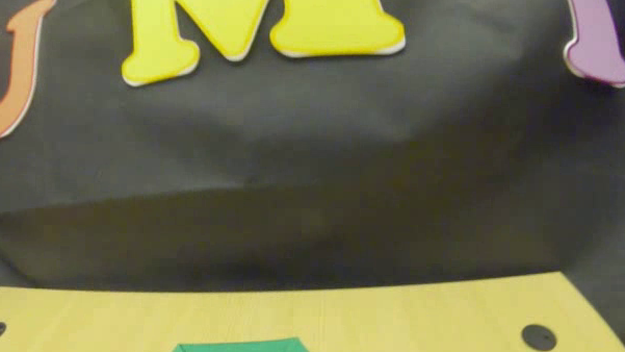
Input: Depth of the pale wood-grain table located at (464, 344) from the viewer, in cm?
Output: approximately 32.1 centimetres
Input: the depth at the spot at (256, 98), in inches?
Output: approximately 14.6 inches
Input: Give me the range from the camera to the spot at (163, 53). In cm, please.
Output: approximately 36.3 centimetres
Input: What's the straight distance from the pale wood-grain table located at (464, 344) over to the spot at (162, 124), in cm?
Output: approximately 47.6 centimetres
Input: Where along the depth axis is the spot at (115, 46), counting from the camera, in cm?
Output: approximately 36.1 centimetres
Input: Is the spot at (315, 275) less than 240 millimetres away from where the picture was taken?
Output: no
